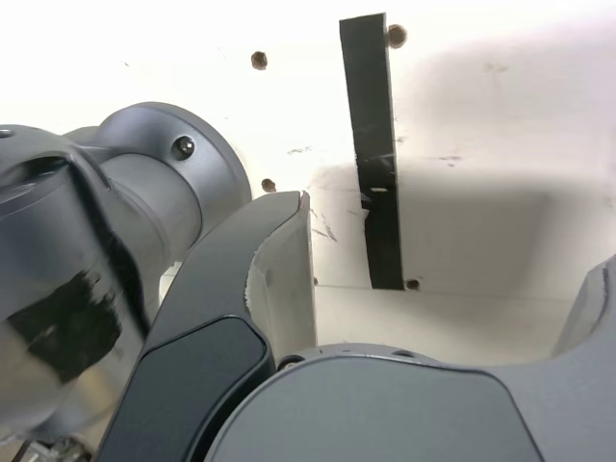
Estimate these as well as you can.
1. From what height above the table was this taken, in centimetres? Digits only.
18.3
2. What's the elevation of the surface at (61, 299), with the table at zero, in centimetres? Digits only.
11.2
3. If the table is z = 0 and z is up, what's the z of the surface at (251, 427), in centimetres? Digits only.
15.8
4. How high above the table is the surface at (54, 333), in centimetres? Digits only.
12.0
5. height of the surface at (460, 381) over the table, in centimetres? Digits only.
14.5
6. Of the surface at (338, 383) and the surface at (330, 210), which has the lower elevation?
surface at (330, 210)
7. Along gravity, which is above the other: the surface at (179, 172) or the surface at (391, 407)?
surface at (391, 407)
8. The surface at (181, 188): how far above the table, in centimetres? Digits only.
2.8
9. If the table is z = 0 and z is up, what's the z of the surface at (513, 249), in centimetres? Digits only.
0.0
